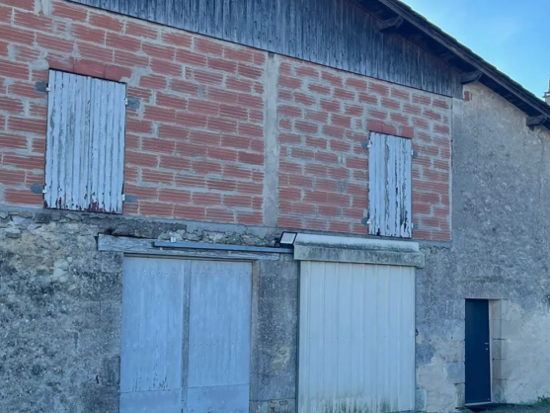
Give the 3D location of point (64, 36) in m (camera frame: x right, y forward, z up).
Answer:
(-2.30, 9.69, 1.87)

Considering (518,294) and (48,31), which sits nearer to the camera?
(48,31)

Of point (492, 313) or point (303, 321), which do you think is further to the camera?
point (492, 313)

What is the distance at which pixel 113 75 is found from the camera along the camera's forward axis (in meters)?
9.92

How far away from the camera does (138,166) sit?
1002cm

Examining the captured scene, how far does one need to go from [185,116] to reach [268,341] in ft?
9.79

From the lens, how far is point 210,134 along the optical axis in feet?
34.9

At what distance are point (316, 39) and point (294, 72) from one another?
663 millimetres

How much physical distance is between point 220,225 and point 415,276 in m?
3.40

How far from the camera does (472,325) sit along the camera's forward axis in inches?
530

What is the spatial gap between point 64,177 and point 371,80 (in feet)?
16.2

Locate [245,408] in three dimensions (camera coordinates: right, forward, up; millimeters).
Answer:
(-362, 10657, -2507)

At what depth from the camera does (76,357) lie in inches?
368

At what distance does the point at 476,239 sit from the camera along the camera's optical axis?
13321 mm

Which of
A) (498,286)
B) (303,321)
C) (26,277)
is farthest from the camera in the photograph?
(498,286)

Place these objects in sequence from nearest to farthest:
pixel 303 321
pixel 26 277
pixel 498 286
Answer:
pixel 26 277 < pixel 303 321 < pixel 498 286

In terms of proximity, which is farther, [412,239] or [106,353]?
[412,239]

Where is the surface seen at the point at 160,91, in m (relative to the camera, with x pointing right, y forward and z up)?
(-1.34, 10.27, 1.35)

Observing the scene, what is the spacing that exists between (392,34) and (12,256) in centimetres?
658

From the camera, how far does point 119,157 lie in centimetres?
987

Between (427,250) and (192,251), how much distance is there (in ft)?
13.2

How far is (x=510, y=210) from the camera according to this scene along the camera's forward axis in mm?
13884

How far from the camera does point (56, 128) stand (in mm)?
9473
